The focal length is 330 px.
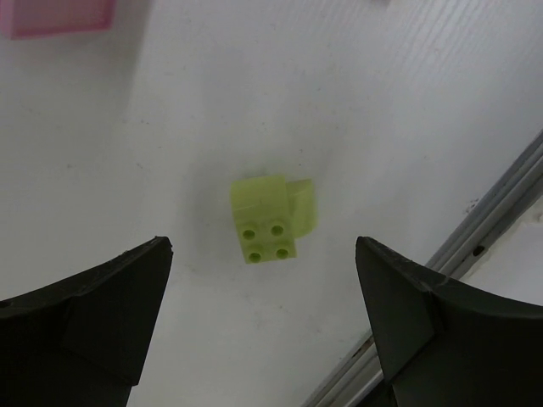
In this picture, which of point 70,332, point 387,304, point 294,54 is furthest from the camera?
point 294,54

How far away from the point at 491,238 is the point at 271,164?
165 mm

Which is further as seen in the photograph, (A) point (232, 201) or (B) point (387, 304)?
(A) point (232, 201)

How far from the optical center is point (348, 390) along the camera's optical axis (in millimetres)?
325

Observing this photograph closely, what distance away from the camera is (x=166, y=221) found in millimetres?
229

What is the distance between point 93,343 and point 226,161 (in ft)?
0.449

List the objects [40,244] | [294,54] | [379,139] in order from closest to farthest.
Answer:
[294,54] < [379,139] < [40,244]

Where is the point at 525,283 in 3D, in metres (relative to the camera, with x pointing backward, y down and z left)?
(-0.249, 0.057, -0.191)

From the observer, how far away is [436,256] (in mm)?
241

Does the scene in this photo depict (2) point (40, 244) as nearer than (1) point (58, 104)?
No

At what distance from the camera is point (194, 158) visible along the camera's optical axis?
20.5 cm

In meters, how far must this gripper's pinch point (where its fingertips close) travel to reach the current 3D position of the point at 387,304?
0.062

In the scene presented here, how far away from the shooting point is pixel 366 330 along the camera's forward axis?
0.923ft

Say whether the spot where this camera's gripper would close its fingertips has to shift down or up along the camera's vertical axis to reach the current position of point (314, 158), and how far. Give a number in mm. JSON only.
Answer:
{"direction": "up", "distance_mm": 47}

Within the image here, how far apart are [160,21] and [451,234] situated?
0.736 feet

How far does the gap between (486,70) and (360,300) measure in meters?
0.177

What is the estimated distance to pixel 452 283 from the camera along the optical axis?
0.091 meters

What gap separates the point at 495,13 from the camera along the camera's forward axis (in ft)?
0.540

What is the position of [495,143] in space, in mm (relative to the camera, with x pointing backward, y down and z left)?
(-198, -39, -134)

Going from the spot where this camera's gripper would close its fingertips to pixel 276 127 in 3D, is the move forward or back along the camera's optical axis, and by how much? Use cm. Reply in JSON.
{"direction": "forward", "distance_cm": 4.6}

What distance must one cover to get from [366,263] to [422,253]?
5.17 inches

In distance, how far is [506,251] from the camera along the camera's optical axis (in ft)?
0.775

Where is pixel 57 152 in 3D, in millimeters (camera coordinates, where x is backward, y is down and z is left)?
(-204, -35, 135)

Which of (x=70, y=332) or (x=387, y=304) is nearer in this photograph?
(x=70, y=332)

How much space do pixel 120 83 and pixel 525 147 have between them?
0.791 feet

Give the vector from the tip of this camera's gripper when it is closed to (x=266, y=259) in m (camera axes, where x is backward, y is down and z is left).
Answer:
(-0.045, 0.014, -0.002)

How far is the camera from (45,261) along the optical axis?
249 mm
